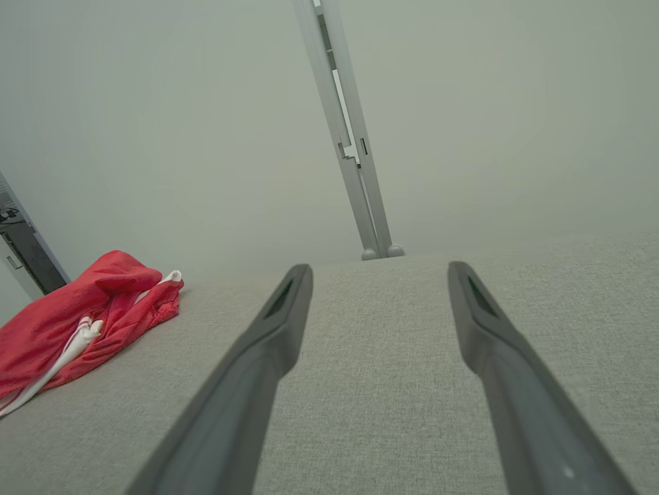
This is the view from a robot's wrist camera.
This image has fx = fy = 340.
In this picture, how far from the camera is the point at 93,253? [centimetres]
roughly 106.9 cm

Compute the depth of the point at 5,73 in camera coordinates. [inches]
roughly 34.6 in

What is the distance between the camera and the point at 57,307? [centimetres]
roughly 43.5 cm

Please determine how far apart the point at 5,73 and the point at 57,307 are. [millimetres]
roughly 821 mm

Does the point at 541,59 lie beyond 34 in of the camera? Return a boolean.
false

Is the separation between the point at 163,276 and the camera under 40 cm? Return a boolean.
false

